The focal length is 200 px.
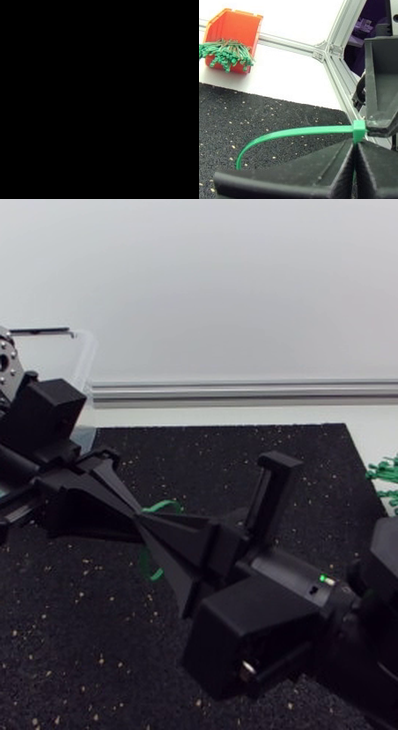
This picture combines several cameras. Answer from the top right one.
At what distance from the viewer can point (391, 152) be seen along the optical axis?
6.7 centimetres

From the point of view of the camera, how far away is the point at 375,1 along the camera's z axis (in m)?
1.442

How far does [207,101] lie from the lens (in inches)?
15.47

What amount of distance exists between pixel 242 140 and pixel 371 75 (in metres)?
0.284

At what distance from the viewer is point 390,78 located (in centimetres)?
12.7

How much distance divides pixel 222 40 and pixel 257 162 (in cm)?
43.4

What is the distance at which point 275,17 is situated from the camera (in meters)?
0.740

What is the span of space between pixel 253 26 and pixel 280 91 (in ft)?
0.899

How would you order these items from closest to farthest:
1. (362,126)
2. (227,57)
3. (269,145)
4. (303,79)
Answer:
(362,126)
(269,145)
(227,57)
(303,79)

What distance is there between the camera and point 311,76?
64.9 centimetres

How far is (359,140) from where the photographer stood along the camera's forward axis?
0.091 m

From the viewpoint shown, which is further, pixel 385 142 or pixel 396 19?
pixel 385 142

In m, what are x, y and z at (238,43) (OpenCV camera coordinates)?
(-0.209, -0.179, 0.631)

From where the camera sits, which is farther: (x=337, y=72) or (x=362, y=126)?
(x=337, y=72)

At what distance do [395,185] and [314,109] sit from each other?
0.449m

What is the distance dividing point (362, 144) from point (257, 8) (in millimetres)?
754

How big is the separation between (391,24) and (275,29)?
68.9cm

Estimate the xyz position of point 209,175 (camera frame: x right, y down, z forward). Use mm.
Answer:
(-141, 111, 264)

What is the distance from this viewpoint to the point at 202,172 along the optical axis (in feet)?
0.867

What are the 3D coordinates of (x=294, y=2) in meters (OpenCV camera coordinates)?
(-0.033, -0.370, 0.709)

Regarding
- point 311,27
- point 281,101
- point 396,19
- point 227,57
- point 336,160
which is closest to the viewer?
point 336,160

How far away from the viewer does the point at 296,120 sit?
1.410 feet

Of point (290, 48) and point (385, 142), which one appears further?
point (290, 48)
